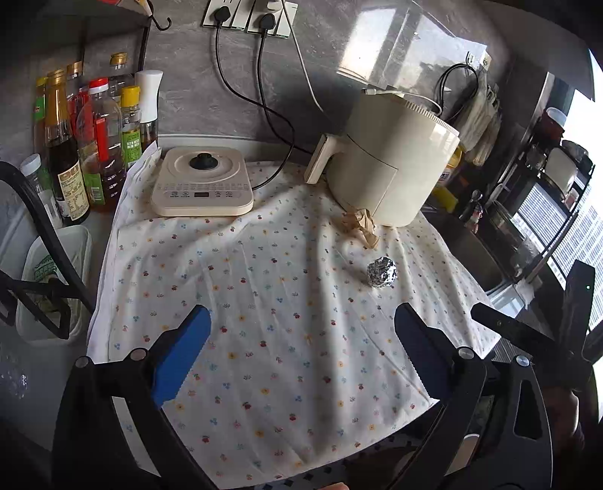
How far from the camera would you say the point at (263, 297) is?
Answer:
Approximately 276 mm
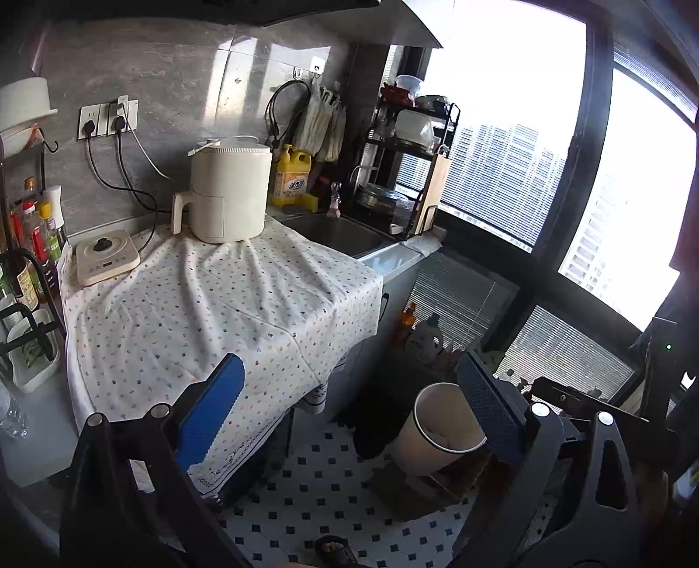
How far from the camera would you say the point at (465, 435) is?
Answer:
Approximately 676 mm
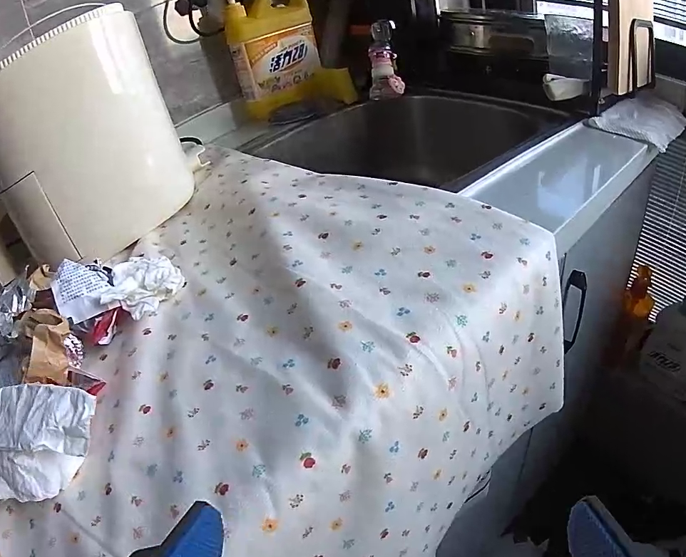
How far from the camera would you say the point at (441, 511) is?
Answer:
Approximately 276 mm
